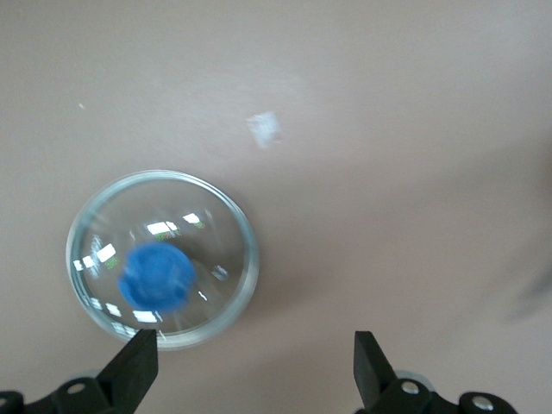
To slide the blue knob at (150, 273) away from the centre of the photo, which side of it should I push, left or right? right
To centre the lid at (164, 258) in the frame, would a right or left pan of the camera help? left
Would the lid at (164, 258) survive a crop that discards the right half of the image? yes
